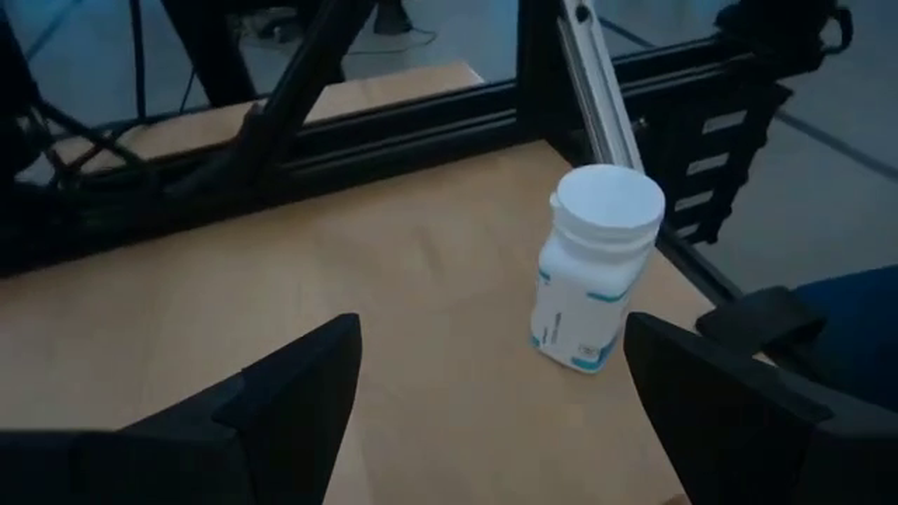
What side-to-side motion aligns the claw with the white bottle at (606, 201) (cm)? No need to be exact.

Right 4 cm.

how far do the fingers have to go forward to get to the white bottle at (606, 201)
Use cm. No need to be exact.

6 cm.

